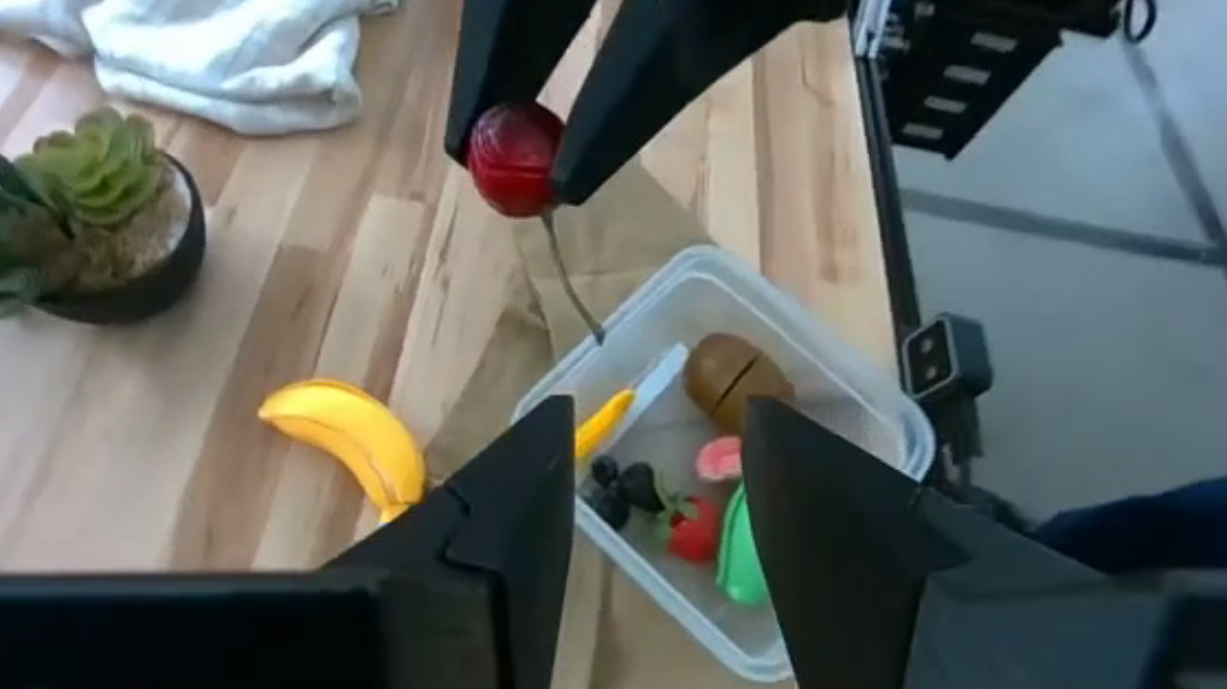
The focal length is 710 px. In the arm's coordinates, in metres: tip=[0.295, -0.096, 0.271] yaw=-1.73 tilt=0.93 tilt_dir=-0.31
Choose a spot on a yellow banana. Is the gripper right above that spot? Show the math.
Yellow banana: pixel (321, 411)
Going straight down, the gripper lands at: (521, 655)
Offset right in the picture ≈ -0.110 m
Offset up in the picture ≈ 0.107 m
Picture right, in the arm's axes = (cos(yaw), sin(yaw)) = (cos(-1.73), sin(-1.73)) = (-0.159, -0.987)
Picture up, in the arm's axes = (-sin(yaw), cos(yaw)) = (0.987, -0.159)
Move = offset right × picture right + offset up × picture up = -0.110 × (-0.159, -0.987) + 0.107 × (0.987, -0.159) = (0.123, 0.092) m
Goal = tip + move = (0.295, -0.096) + (0.123, 0.092) = (0.418, -0.004) m
Distance to move = √(0.123² + 0.092²) = 0.154 m
Lined up (within 0.02 m)? 0.154 ≥ 0.02, so no
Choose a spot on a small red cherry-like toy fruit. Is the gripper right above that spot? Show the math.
Small red cherry-like toy fruit: pixel (516, 137)
Going straight down, the gripper lands at: (521, 655)
Offset right in the picture ≈ -0.027 m
Offset up in the picture ≈ 0.063 m
Picture right, in the arm's axes = (cos(yaw), sin(yaw)) = (cos(-1.73), sin(-1.73)) = (-0.159, -0.987)
Picture up, in the arm's axes = (-sin(yaw), cos(yaw)) = (0.987, -0.159)
Move = offset right × picture right + offset up × picture up = -0.027 × (-0.159, -0.987) + 0.063 × (0.987, -0.159) = (0.066, 0.017) m
Goal = tip + move = (0.295, -0.096) + (0.066, 0.017) = (0.361, -0.079) m
Distance to move = √(0.066² + 0.017²) = 0.068 m
Lined up (within 0.02 m)? 0.068 ≥ 0.02, so no
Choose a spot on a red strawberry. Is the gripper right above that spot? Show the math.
Red strawberry: pixel (696, 521)
Going straight down, the gripper lands at: (521, 655)
Offset right in the picture ≈ 0.086 m
Offset up in the picture ≈ 0.062 m
Picture right, in the arm's axes = (cos(yaw), sin(yaw)) = (cos(-1.73), sin(-1.73)) = (-0.159, -0.987)
Picture up, in the arm's axes = (-sin(yaw), cos(yaw)) = (0.987, -0.159)
Move = offset right × picture right + offset up × picture up = 0.086 × (-0.159, -0.987) + 0.062 × (0.987, -0.159) = (0.048, -0.095) m
Goal = tip + move = (0.295, -0.096) + (0.048, -0.095) = (0.343, -0.191) m
Distance to move = √(0.048² + (-0.095)²) = 0.106 m
Lined up (within 0.02 m)? 0.106 ≥ 0.02, so no
